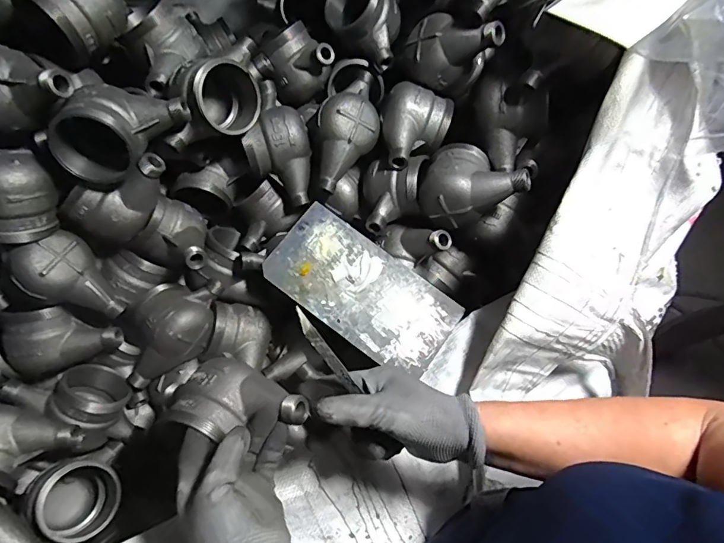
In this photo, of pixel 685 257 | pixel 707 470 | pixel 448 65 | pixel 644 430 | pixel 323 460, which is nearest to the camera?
pixel 707 470

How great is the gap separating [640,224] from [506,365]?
0.661 ft

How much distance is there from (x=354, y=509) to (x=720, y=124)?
50.9 centimetres

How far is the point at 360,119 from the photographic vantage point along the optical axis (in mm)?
551

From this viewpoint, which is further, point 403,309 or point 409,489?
point 403,309

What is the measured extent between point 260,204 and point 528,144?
0.357m

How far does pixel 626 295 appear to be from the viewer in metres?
0.458

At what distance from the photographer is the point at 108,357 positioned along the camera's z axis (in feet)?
1.912

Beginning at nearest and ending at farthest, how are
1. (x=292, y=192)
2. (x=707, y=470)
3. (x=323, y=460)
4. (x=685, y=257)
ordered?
1. (x=707, y=470)
2. (x=323, y=460)
3. (x=292, y=192)
4. (x=685, y=257)

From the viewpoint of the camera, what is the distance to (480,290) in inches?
25.73

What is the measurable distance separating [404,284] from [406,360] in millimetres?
95

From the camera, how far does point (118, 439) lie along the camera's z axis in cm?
55.3

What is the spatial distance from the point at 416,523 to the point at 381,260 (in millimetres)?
299

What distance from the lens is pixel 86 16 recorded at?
0.448 m

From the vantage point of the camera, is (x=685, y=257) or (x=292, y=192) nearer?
(x=292, y=192)

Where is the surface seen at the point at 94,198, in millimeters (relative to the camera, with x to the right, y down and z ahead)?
(-293, -80, 489)

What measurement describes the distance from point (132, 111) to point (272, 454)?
1.197 feet

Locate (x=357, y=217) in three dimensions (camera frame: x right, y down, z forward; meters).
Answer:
(-0.006, -0.075, 0.616)

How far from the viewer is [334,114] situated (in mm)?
541

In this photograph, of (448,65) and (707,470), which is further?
(448,65)

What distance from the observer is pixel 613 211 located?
45.2 cm

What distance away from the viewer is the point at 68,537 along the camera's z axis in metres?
0.463

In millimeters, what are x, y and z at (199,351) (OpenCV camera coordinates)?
(-212, 104, 579)
